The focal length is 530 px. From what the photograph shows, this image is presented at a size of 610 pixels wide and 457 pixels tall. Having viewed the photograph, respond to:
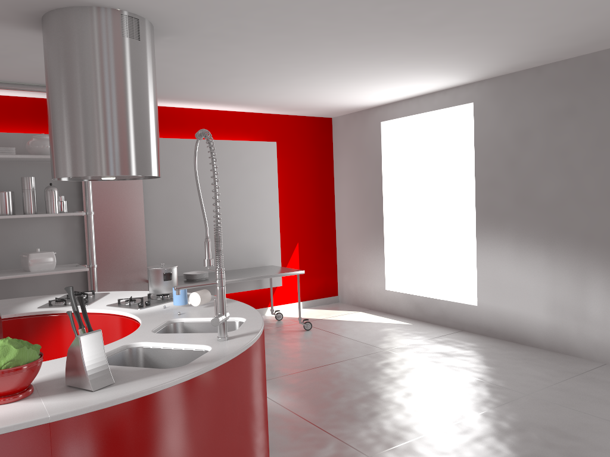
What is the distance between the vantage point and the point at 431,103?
5853 mm

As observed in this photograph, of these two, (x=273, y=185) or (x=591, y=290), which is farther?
(x=273, y=185)

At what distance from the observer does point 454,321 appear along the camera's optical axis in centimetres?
577

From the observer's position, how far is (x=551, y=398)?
3734mm

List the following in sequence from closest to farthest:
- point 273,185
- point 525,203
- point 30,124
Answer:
1. point 525,203
2. point 30,124
3. point 273,185

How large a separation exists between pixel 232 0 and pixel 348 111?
406cm

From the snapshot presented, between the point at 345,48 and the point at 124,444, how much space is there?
3.22 metres

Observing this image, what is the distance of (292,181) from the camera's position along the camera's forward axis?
7041 millimetres

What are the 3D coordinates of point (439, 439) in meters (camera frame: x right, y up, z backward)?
(0.81, -1.27, -3.18)

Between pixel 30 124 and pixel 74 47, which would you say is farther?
pixel 30 124

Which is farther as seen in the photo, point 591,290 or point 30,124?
point 30,124

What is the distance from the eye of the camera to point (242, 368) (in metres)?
2.15

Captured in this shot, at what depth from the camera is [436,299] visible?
5969 mm

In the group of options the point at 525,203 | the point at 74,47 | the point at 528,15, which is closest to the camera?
the point at 74,47

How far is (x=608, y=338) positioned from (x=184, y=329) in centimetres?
359

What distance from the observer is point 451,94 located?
5612 millimetres

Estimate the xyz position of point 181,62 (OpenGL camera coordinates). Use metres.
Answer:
(-0.98, 1.32, -4.20)

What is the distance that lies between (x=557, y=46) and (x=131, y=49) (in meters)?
3.19

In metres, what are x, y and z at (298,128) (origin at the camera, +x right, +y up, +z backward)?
(-0.09, 1.34, -7.07)

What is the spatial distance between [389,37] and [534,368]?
2.91 metres

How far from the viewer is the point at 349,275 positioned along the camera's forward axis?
23.8 ft

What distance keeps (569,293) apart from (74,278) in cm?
468

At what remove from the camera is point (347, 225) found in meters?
7.23
